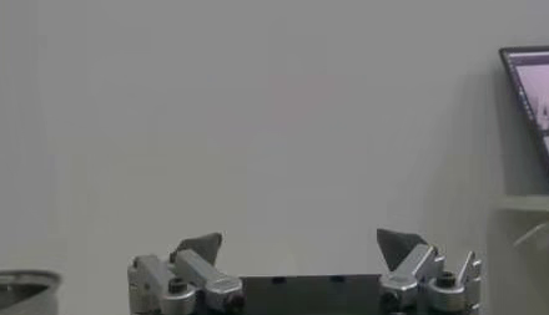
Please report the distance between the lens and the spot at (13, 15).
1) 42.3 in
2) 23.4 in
2

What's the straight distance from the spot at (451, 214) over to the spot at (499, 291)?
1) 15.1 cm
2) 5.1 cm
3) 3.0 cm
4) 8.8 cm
1

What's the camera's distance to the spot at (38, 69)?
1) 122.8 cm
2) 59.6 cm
2

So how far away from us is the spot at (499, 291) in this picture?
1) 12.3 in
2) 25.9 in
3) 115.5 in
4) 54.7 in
2

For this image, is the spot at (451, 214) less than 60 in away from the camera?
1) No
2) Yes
2

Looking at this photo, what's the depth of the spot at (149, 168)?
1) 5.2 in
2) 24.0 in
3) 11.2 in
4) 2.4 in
2

